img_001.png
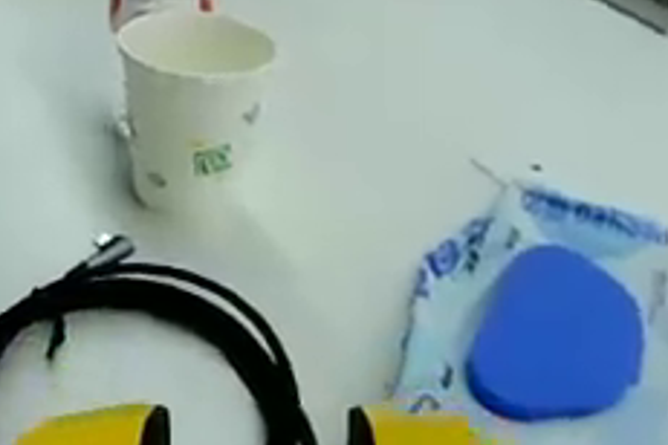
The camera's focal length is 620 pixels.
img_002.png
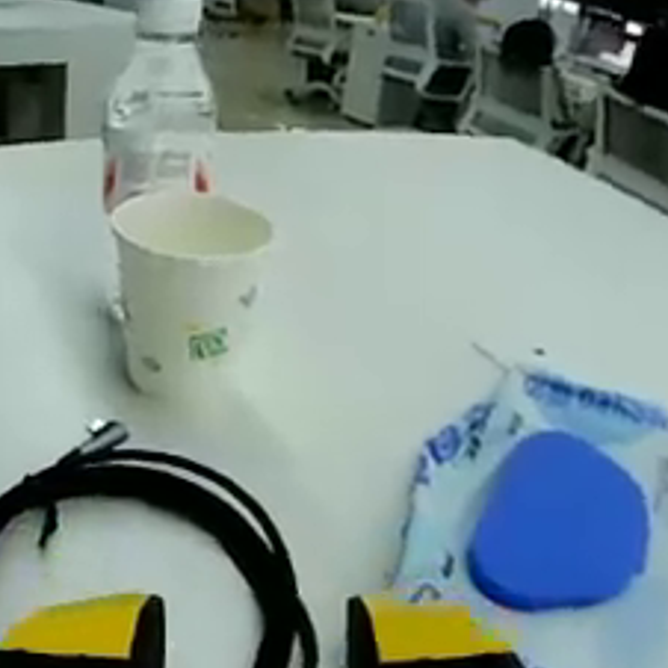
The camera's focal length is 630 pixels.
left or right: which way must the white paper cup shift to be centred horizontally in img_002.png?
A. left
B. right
B. right
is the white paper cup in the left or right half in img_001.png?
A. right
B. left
B. left
